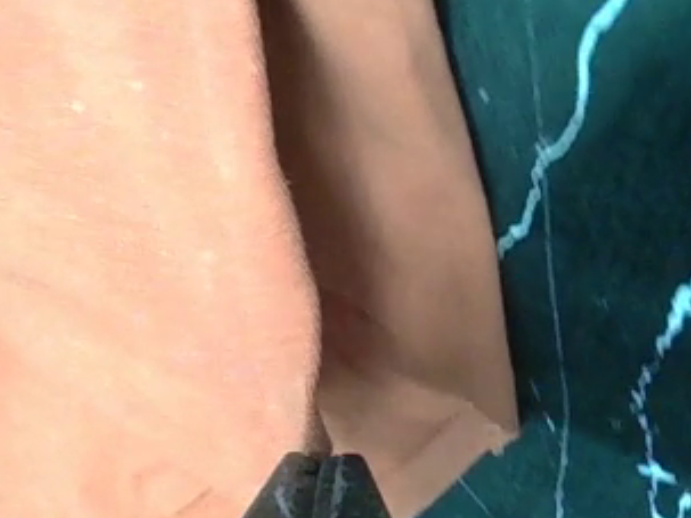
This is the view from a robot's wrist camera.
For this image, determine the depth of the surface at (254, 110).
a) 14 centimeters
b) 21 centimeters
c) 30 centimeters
a) 14 centimeters
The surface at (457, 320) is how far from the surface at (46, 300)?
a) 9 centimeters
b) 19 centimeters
a) 9 centimeters
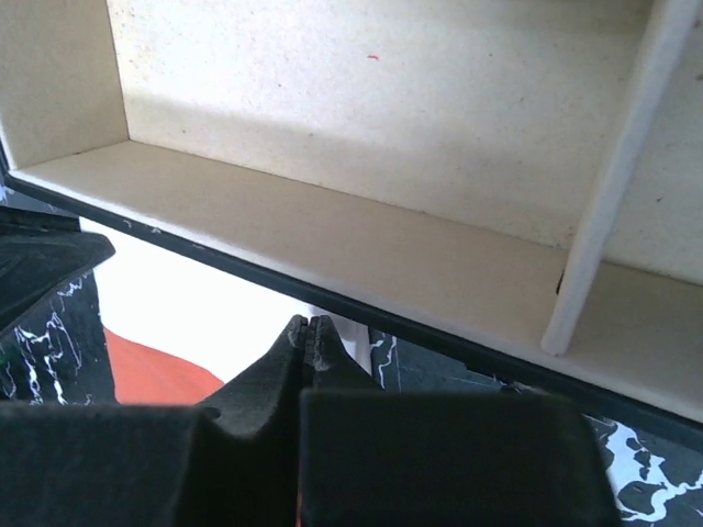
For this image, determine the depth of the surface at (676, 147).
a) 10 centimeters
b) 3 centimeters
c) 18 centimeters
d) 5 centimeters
a) 10 centimeters
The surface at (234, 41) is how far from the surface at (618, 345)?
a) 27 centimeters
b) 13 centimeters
b) 13 centimeters
